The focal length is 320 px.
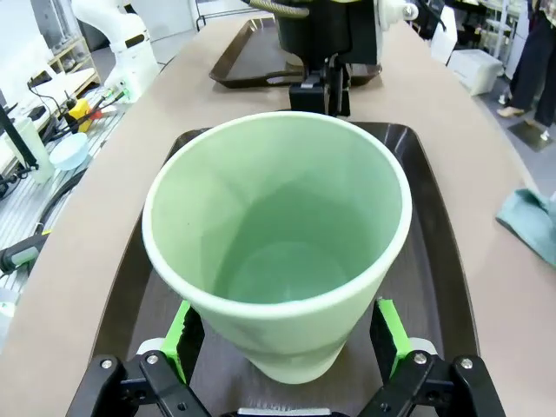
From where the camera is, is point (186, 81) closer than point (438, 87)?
No

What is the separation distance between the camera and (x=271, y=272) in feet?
0.504

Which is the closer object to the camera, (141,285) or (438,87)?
(141,285)

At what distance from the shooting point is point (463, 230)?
269 millimetres

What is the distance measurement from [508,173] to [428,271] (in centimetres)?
19.8

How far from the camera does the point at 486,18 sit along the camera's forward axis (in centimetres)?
207.7

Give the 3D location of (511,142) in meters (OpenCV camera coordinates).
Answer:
(1.546, -0.493, 1.688)

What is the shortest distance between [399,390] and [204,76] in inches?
23.40

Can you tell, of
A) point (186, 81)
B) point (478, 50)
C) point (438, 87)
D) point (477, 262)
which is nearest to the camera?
point (477, 262)

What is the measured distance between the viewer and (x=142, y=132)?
0.439 m

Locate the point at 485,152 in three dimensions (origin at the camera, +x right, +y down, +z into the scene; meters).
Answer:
(0.261, -0.082, 0.341)

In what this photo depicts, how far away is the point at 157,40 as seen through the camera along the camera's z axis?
145.51 inches

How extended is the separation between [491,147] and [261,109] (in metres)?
0.326

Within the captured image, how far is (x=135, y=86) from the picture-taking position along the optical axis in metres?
0.780

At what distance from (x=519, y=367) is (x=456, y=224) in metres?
0.149

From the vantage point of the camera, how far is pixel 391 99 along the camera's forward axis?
432 mm

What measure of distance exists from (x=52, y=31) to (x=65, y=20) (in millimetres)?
264

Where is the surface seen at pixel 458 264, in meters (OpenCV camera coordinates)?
(0.141, 0.039, 0.223)

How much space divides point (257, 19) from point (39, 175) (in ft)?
2.234

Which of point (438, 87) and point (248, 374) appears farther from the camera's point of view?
point (438, 87)

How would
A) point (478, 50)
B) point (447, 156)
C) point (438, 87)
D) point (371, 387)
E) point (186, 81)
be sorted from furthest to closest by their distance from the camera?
point (478, 50) → point (186, 81) → point (438, 87) → point (447, 156) → point (371, 387)

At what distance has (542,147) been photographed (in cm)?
165.0

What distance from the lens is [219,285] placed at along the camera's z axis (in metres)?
0.140
